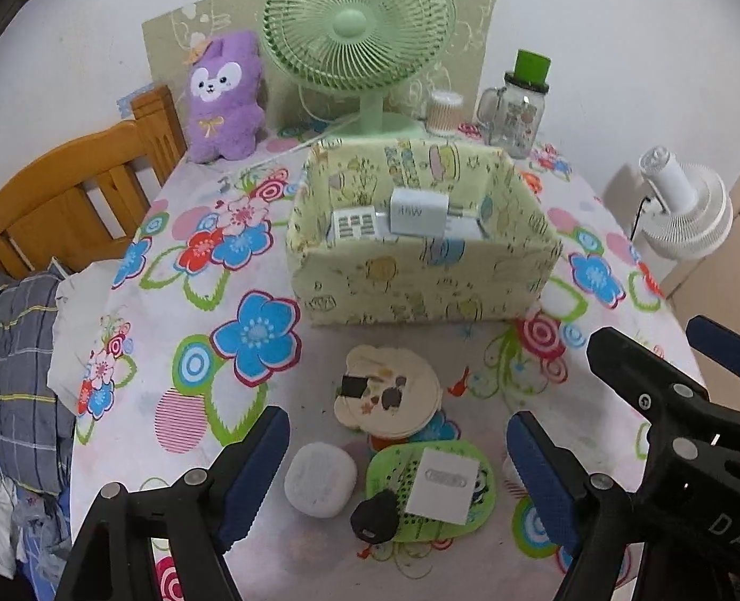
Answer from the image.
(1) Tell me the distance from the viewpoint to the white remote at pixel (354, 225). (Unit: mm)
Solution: about 316 millimeters
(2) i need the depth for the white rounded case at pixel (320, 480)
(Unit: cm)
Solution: about 19.0 centimeters
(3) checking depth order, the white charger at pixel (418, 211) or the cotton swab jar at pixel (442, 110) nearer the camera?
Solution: the white charger
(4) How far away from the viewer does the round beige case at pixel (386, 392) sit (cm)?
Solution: about 23.7 centimeters
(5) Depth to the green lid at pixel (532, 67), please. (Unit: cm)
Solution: about 34.6 centimeters
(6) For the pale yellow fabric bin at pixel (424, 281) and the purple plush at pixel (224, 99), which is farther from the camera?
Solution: the purple plush
